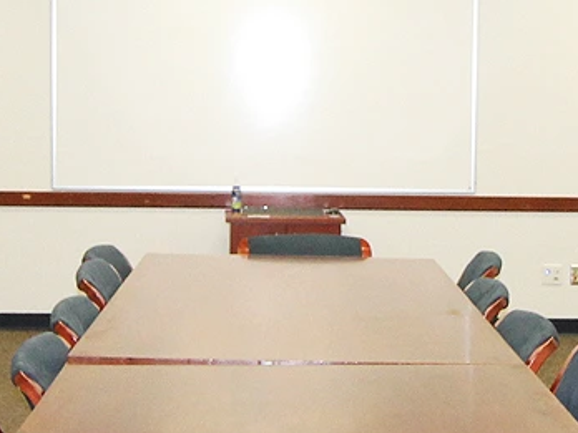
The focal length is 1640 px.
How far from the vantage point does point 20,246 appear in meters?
8.41

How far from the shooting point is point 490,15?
8.33 metres

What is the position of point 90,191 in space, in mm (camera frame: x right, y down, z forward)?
(-1019, -129, 8396)

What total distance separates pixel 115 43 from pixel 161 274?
3.03 m

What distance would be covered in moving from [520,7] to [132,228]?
2.28m

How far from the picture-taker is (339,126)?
8403mm

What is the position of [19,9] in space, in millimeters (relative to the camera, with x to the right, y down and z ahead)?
(-1365, -1049, 8264)

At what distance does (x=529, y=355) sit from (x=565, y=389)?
0.20 m

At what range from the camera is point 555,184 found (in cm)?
845

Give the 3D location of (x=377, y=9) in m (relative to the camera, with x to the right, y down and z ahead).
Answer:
(0.45, -1.06, 8.32)

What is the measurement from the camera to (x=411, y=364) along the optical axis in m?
3.92

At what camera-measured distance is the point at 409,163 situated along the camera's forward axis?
8.43 m

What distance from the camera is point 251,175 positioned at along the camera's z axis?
842 centimetres

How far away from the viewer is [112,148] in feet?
27.5

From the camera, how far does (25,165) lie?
836 centimetres
